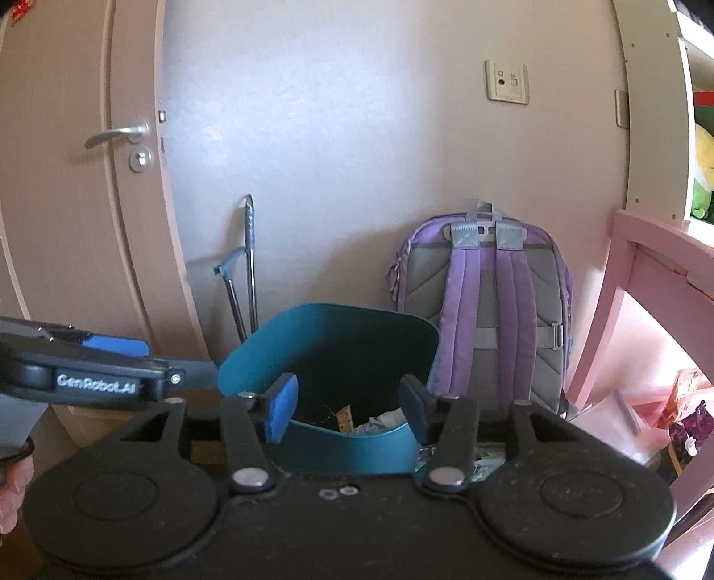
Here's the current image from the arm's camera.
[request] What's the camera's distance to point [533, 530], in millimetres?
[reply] about 38 mm
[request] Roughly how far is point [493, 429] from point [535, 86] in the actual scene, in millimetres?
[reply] about 665 mm
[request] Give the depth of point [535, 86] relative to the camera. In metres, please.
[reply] about 0.462 m
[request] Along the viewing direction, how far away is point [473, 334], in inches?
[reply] about 20.9 in
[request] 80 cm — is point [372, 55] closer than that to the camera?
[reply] yep
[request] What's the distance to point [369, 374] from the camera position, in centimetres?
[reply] about 50.4 cm
